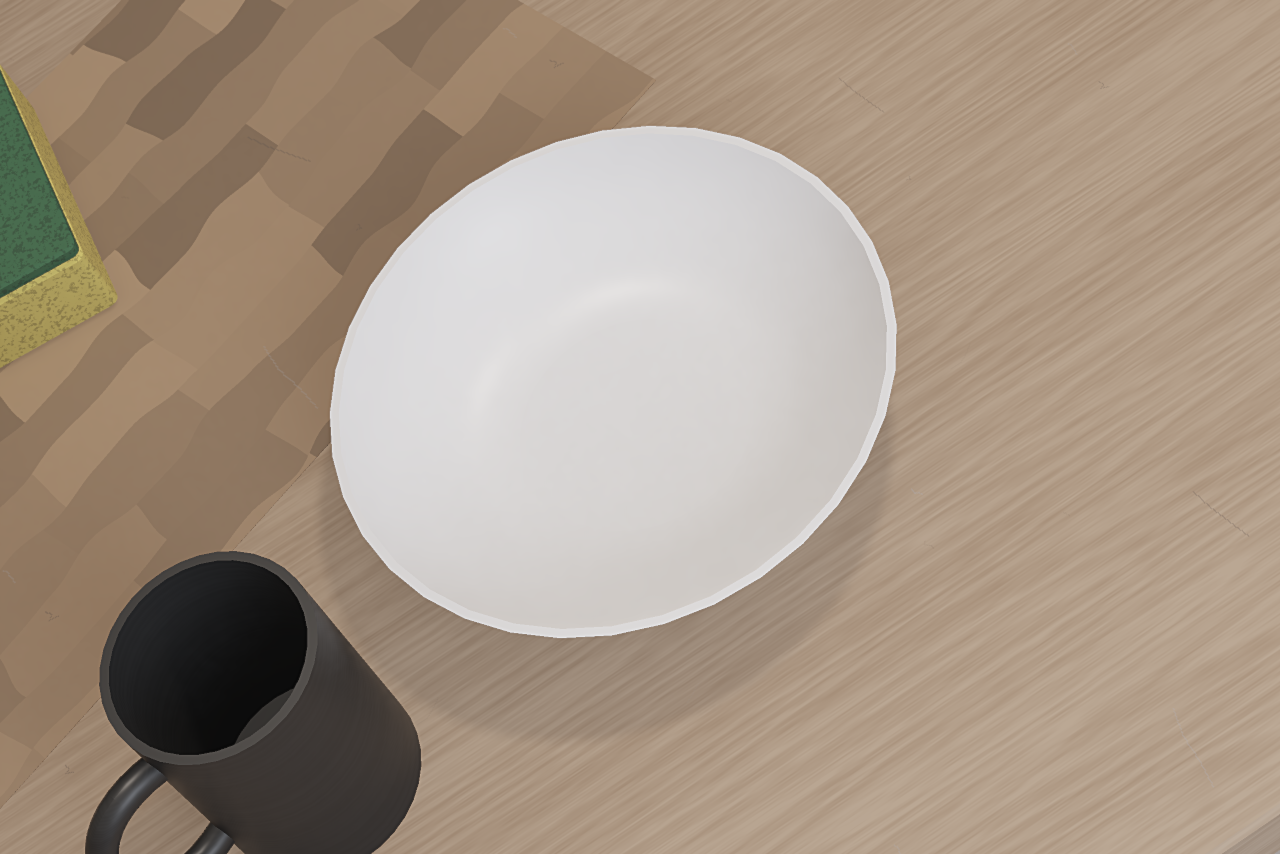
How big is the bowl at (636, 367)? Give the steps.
Physical span ≈ 18.4 cm
Endpoints: (359, 527), (867, 235)
Span in pixels = sqrt((867 - 359)^2 + (527 - 235)^2) = 586 px
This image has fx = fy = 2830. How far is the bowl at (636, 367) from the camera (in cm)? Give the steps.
Distance = focal length * physical span / span in pixels = 2830 * 18.4 / 586 = 88.9 cm
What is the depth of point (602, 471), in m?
0.916
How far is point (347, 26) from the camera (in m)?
1.042
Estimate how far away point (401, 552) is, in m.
0.886
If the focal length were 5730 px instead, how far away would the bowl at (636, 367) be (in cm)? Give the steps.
Distance = focal length * physical span / span in pixels = 5730 * 18.4 / 586 = 179.9 cm
